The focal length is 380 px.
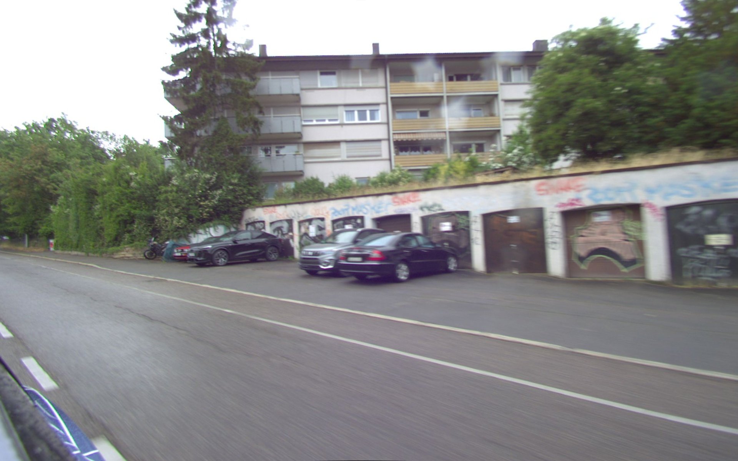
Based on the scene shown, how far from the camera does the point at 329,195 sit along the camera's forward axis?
25142mm

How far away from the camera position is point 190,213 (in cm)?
2230

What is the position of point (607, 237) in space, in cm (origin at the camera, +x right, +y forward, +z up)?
(729, 1143, -25)

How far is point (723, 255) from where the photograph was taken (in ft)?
31.3

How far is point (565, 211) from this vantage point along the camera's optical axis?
38.8ft

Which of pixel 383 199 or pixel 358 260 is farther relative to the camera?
pixel 383 199

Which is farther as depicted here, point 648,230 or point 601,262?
point 601,262

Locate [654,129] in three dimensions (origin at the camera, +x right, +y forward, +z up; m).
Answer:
(10.65, 14.04, 3.55)

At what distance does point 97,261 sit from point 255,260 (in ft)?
41.7

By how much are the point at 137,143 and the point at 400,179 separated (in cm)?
4314

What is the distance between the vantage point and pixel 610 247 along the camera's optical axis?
11352 mm

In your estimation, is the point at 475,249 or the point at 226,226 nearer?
the point at 475,249

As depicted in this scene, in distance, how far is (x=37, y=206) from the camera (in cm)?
3986

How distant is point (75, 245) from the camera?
28.8 meters

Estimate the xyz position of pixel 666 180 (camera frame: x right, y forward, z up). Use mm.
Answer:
(8076, 10212, 1259)

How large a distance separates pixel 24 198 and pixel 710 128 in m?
54.5

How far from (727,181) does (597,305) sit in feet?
17.2

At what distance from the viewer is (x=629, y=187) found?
10728mm

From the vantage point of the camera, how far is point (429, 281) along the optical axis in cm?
1182

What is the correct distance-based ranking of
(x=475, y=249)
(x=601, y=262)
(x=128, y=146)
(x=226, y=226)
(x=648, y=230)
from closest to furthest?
(x=648, y=230) → (x=601, y=262) → (x=475, y=249) → (x=226, y=226) → (x=128, y=146)

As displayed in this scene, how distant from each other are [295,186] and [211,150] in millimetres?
7473

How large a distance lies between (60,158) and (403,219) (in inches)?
1565

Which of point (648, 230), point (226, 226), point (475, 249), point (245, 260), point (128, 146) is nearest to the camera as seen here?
point (648, 230)
